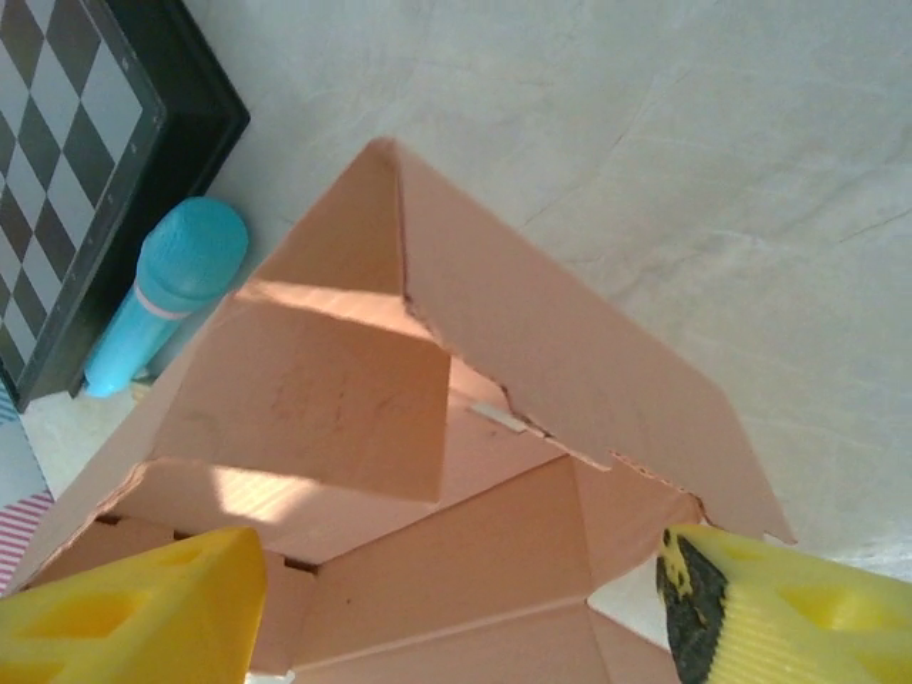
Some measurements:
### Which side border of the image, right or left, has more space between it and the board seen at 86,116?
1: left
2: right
2

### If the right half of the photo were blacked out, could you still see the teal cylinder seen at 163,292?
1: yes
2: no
1

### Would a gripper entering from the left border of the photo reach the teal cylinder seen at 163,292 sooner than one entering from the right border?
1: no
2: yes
2

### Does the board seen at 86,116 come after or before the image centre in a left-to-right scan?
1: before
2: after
1

